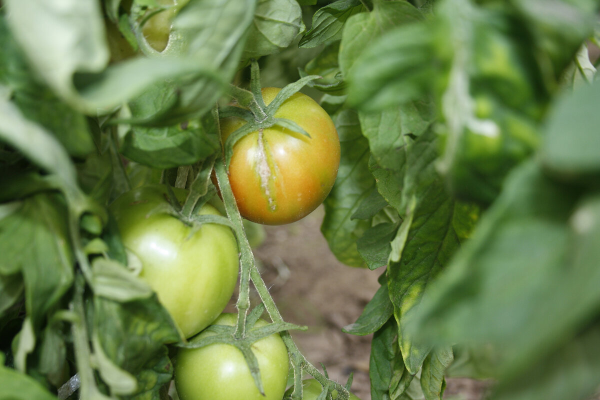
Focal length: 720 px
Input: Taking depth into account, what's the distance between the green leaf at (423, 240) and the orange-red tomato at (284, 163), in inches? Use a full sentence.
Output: The Euclidean distance from the green leaf at (423, 240) to the orange-red tomato at (284, 163) measures 3.0 in.
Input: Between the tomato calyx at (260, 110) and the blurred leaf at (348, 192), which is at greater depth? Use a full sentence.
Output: Between the tomato calyx at (260, 110) and the blurred leaf at (348, 192), the one lying at greater depth is the blurred leaf.
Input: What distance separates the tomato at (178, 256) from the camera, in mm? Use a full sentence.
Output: Measured from the camera, the tomato at (178, 256) is 320 mm away.
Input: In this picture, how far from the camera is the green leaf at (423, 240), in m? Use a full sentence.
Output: The green leaf at (423, 240) sits 0.337 m from the camera.
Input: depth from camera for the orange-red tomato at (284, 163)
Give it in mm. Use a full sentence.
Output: The orange-red tomato at (284, 163) lies at roughly 353 mm from the camera.
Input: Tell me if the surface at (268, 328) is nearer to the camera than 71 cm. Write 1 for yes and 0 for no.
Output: 1
